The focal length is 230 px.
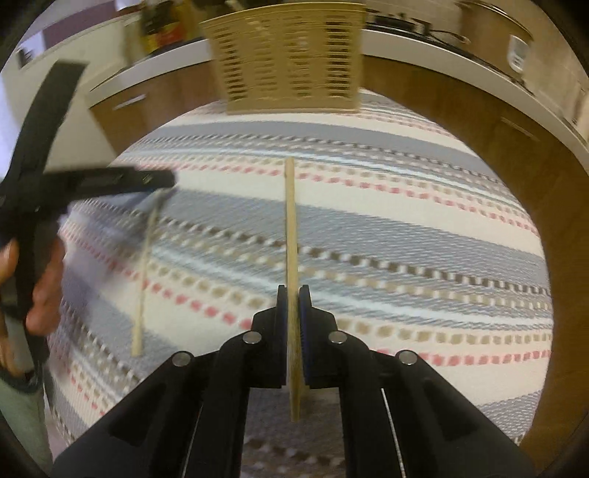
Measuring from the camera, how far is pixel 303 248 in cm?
15.0

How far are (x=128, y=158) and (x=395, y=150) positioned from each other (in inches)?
14.07

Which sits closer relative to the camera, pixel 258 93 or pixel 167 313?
pixel 167 313

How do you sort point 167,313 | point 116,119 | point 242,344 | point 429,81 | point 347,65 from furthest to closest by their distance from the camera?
1. point 116,119
2. point 429,81
3. point 347,65
4. point 167,313
5. point 242,344

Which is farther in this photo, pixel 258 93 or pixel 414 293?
pixel 258 93

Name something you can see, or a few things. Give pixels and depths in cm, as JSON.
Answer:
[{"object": "basket", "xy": [287, 55], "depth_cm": 19.1}]

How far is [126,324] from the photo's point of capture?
0.128 meters

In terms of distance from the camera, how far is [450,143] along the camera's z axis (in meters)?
0.205

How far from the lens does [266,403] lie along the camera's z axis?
0.100 metres

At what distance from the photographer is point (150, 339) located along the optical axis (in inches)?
4.80

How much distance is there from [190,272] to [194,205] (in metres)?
0.064

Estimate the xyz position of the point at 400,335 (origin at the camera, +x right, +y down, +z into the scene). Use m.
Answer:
(0.062, 0.056, 0.112)

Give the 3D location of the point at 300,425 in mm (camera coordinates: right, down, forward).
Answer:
(4, 100, 92)

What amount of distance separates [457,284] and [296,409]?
0.421ft

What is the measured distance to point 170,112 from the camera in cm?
45.5

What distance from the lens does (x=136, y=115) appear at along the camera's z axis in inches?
18.01

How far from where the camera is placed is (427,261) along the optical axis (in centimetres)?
13.5

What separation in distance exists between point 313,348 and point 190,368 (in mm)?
44
